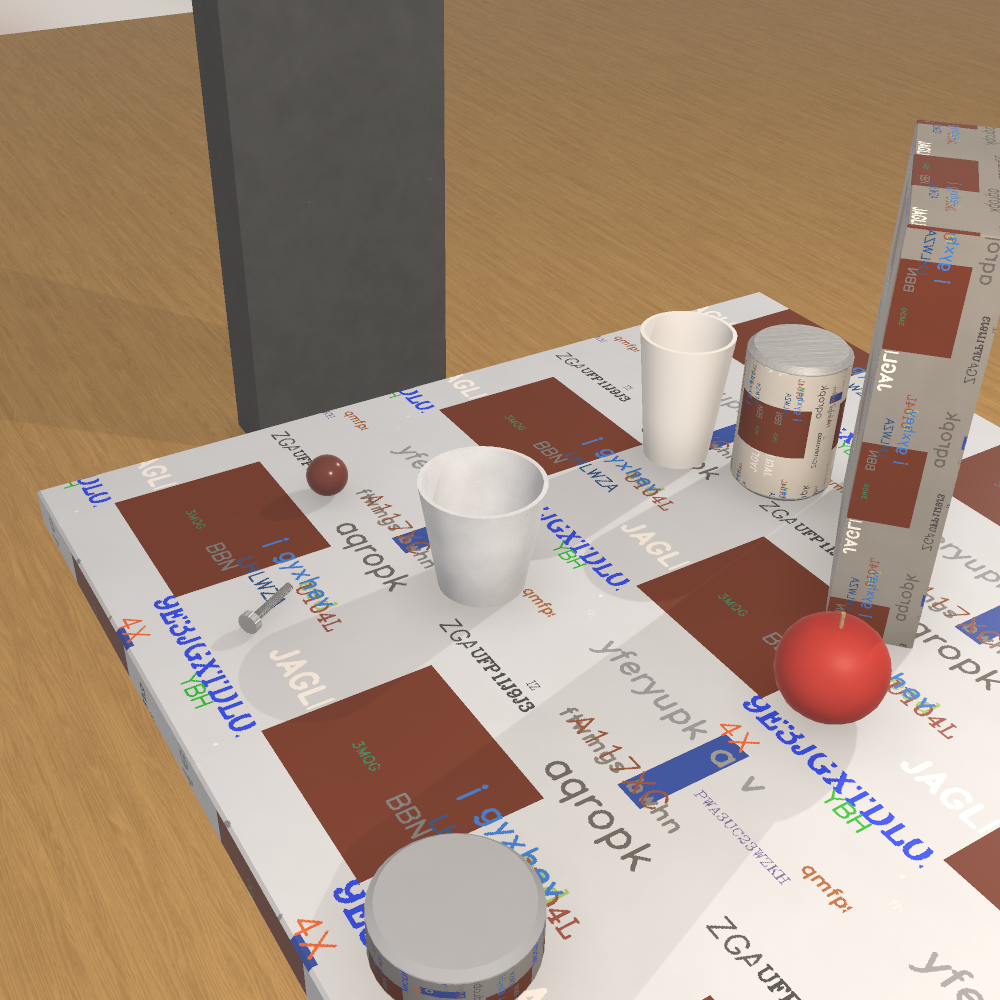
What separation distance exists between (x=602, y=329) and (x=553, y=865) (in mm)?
2277

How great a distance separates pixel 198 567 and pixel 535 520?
233mm

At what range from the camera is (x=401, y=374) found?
2481mm

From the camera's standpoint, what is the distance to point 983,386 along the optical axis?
2.671m

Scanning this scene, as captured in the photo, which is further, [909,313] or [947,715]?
[947,715]

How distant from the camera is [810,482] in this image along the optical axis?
927 mm

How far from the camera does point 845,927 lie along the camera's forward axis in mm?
630

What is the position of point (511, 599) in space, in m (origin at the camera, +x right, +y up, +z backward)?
(0.007, -0.065, -0.835)

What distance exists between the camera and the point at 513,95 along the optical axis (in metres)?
4.260

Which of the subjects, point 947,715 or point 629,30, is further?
point 629,30

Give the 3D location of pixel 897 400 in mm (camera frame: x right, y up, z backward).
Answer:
(221, 55, -716)

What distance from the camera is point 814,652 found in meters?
0.717

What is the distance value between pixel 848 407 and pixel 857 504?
1.027 feet

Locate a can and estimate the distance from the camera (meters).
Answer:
[455, 920], 0.587 meters

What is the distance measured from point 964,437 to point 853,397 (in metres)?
0.355

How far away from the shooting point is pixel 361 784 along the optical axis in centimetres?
70.2

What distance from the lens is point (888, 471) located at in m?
0.741

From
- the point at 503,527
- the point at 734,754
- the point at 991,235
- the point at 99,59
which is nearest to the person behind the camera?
the point at 991,235

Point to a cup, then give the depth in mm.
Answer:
[482, 544], 790 mm
